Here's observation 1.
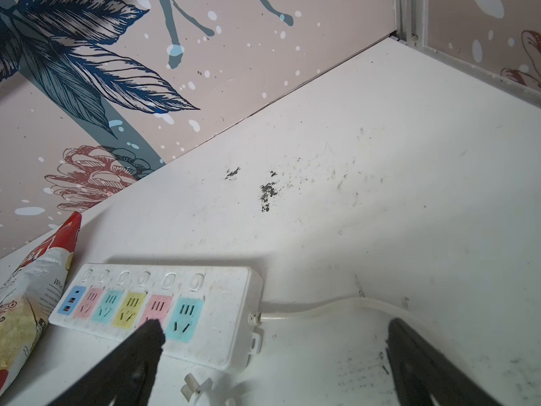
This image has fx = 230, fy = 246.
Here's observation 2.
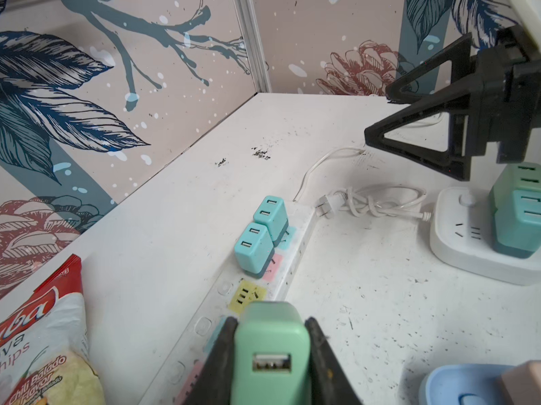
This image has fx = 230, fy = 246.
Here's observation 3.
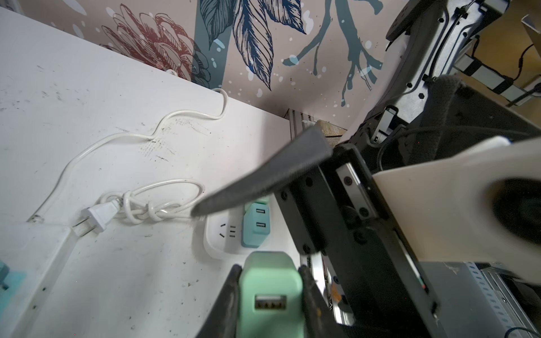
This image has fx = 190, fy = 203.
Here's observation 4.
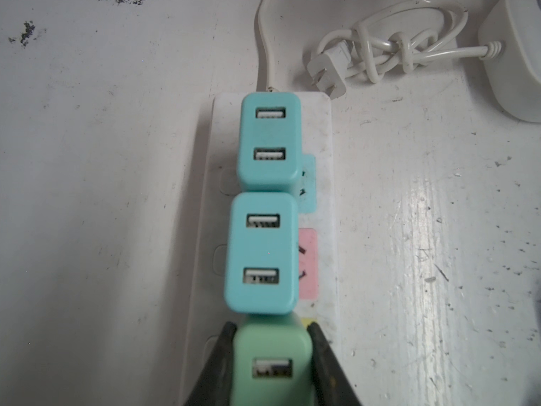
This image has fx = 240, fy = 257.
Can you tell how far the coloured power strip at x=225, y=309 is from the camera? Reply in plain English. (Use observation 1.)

201 mm from the camera.

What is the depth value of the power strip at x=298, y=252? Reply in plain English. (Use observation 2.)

Roughly 285 mm.

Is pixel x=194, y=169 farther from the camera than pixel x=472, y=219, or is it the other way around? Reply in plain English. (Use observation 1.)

Pixel x=194, y=169.

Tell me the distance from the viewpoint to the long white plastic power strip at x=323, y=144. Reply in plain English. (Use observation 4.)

The camera is 145 mm from the long white plastic power strip at x=323, y=144.

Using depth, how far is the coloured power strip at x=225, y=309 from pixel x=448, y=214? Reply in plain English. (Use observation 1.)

About 208 mm, straight-line.

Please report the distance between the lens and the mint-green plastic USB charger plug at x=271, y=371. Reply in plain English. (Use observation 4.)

The depth is 75 mm.

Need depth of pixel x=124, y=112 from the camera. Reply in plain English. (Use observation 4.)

It's roughly 193 mm from the lens.

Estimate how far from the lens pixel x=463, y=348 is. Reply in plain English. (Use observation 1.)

About 146 mm from the camera.

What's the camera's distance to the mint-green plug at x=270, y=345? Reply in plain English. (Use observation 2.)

74 mm, roughly.

